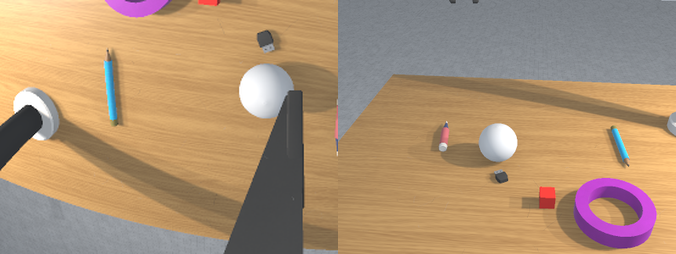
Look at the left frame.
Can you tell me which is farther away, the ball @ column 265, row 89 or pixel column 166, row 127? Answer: Pixel column 166, row 127
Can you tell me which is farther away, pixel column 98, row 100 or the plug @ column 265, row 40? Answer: Pixel column 98, row 100
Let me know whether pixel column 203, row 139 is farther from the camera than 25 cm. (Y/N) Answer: Y
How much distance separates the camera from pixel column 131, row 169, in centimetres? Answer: 57.7 cm
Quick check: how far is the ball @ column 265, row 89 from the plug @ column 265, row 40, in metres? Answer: 0.068 m
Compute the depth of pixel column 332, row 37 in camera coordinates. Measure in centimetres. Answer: 37.1 cm
